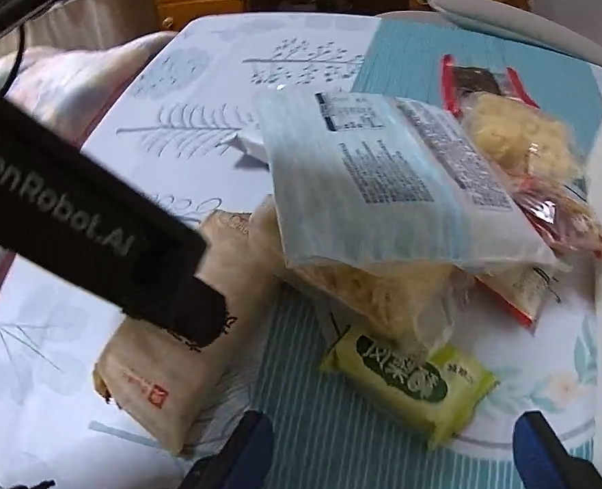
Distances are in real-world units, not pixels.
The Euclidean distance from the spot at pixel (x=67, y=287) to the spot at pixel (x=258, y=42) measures 11 inches.
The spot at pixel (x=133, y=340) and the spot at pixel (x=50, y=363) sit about 3 inches from each other.
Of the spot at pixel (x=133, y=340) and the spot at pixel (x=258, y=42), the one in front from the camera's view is the spot at pixel (x=133, y=340).
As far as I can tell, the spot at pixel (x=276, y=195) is 7 inches from the camera.
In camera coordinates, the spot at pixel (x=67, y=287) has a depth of 9 inches.
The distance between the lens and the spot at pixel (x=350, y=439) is 7 inches.
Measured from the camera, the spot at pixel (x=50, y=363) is 8 inches away.
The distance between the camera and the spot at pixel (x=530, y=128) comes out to 9 inches.
